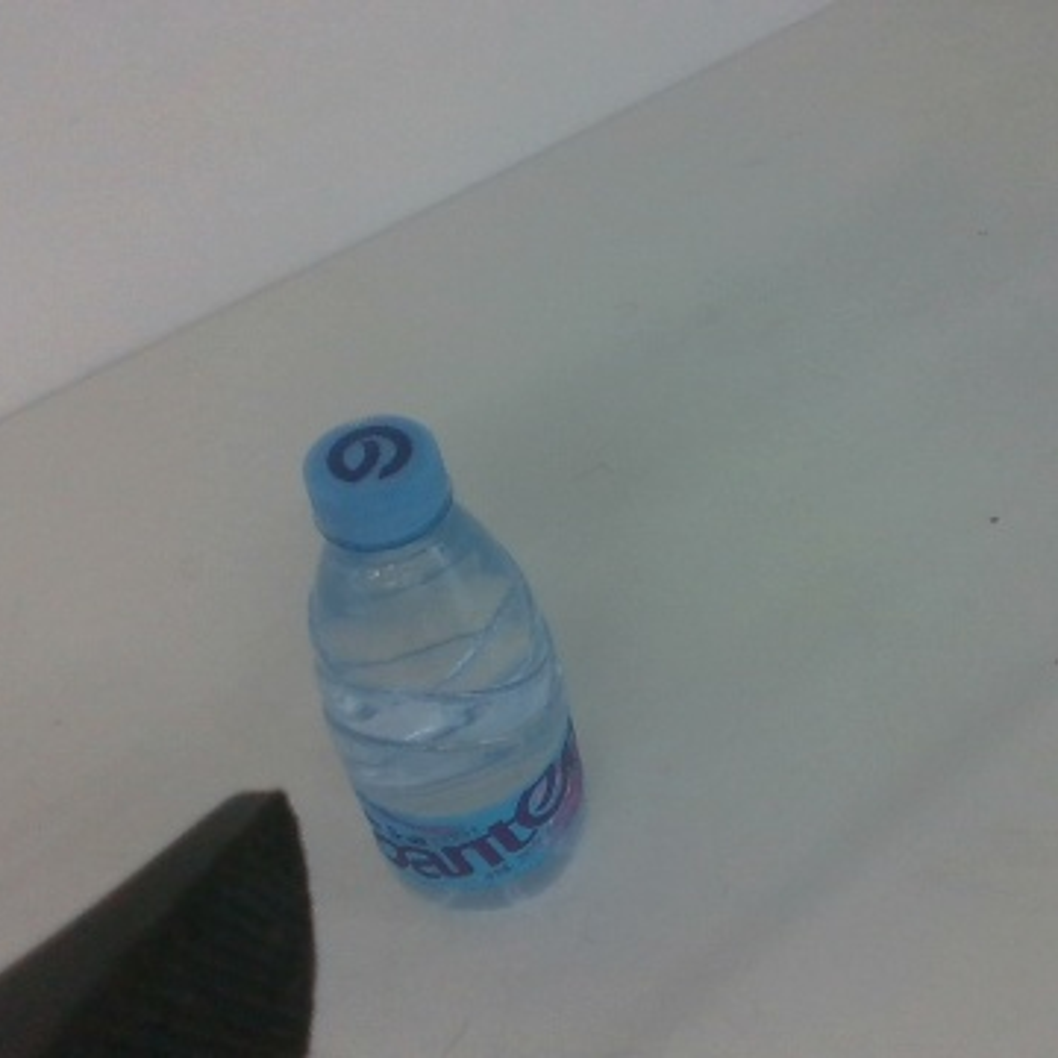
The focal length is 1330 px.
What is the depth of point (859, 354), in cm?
55.9
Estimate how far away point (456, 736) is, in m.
0.32
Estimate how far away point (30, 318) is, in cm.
55.5
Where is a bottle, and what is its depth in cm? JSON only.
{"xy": [433, 645], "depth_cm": 30.7}
